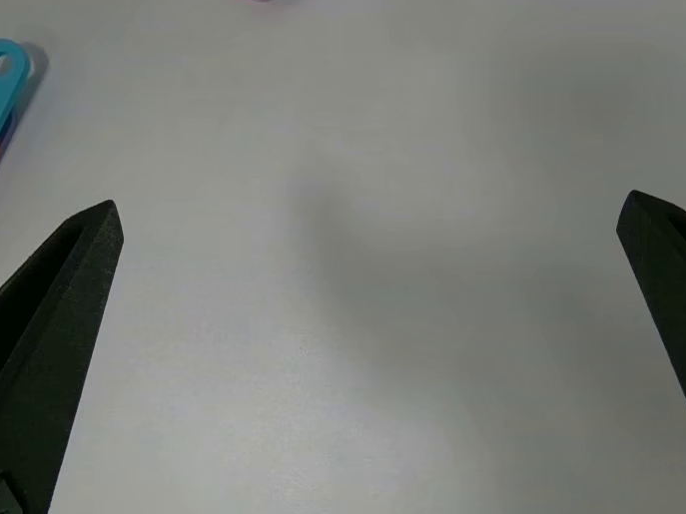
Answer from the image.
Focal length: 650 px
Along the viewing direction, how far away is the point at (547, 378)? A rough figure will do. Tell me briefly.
22 centimetres, roughly.
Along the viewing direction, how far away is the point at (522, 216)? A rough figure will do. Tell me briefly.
22 centimetres, roughly.
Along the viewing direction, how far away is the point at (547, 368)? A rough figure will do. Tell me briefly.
22 centimetres, roughly.
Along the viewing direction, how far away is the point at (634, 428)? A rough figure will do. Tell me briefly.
21 centimetres, roughly.
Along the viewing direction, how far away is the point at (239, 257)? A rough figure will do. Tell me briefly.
23 centimetres, roughly.
